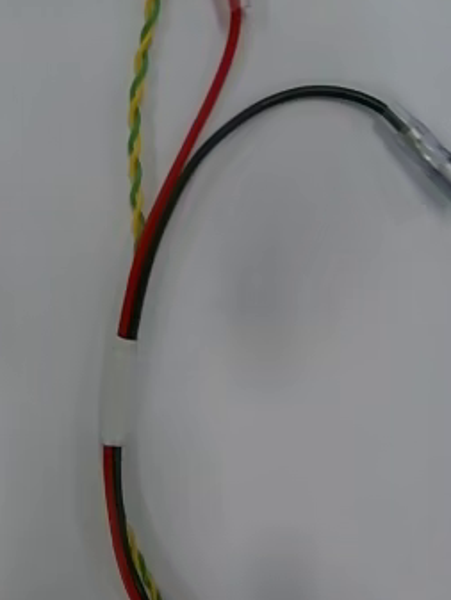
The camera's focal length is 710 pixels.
Please report the distance between the lens and pixel (305, 385).
A. 9.1 cm
B. 14.0 cm
B
What's the depth to pixel (385, 435)?
A. 6.0 cm
B. 22.0 cm
C. 14.2 cm
D. 9.2 cm
C
Range to pixel (426, 4)?
A. 12.3 cm
B. 8.5 cm
A
